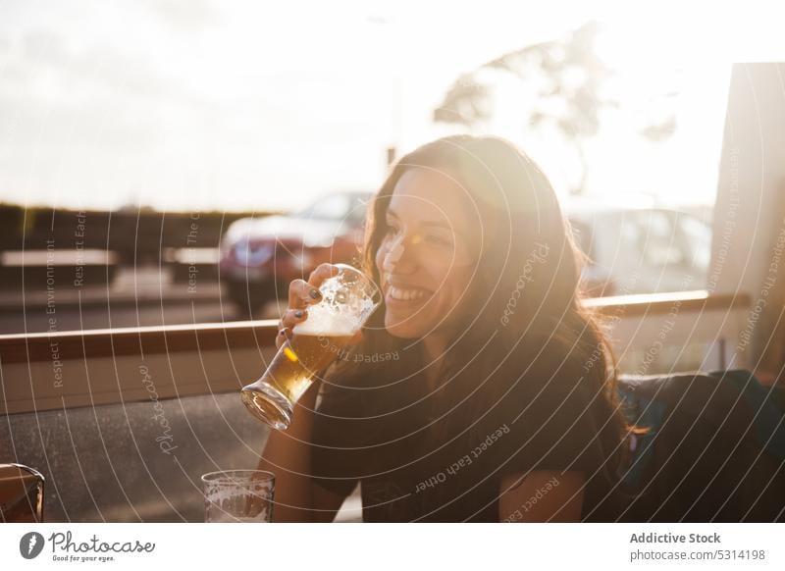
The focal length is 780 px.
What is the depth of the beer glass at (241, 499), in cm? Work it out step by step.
Edge pixels: (203, 494), (273, 494)
Physical size ≈ 6.7 cm
Apparent size = 273 - 203 = 70 px
Distance = focal length * physical size / apparent size = 780 * 6.7 / 70 = 74.7 cm
